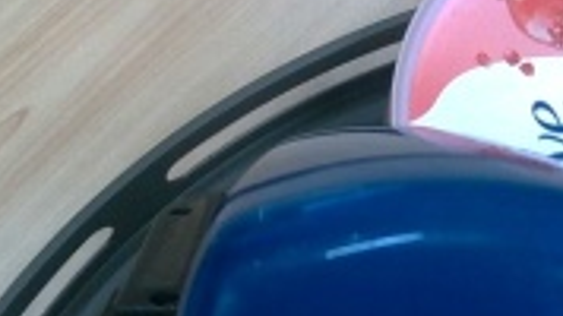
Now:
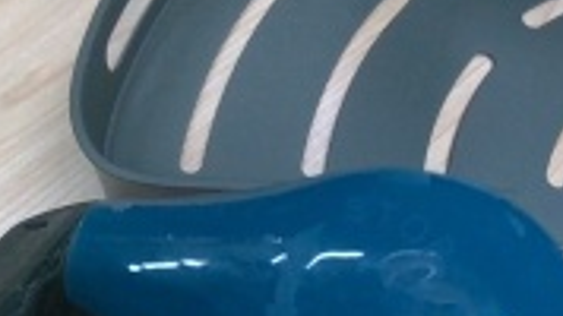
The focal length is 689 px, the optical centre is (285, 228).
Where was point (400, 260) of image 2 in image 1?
moved
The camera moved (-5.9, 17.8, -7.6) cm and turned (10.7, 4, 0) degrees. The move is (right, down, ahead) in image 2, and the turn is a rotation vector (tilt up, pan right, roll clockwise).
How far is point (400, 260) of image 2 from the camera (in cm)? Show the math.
In image 1: it moved, so can't triangulate
Depth ≈ 5.4 cm
